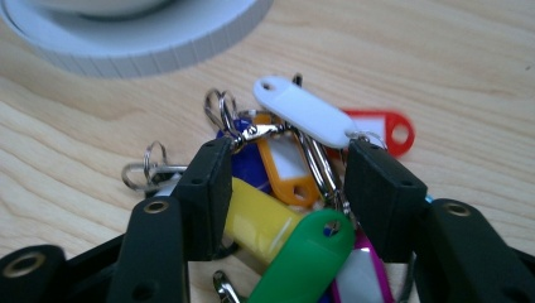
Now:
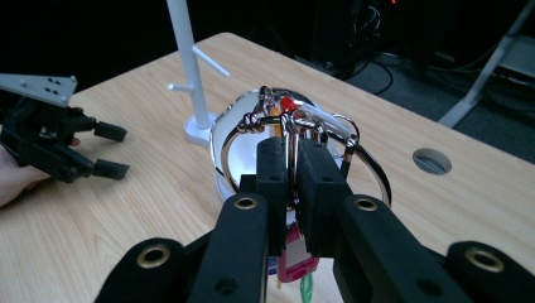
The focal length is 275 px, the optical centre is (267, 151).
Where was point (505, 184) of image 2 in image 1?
out of view
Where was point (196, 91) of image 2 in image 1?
out of view
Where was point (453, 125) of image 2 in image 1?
out of view
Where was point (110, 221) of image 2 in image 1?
out of view
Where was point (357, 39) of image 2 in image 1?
out of view
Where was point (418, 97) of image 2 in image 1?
out of view
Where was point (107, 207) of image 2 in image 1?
out of view
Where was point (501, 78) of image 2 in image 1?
out of view
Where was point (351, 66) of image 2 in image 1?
out of view
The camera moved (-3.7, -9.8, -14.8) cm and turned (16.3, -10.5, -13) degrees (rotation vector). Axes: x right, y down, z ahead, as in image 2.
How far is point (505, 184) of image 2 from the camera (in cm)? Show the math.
In image 1: out of view, so can't triangulate
Depth ≈ 34.5 cm
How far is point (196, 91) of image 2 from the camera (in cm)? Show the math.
In image 1: out of view, so can't triangulate
Depth ≈ 36.5 cm
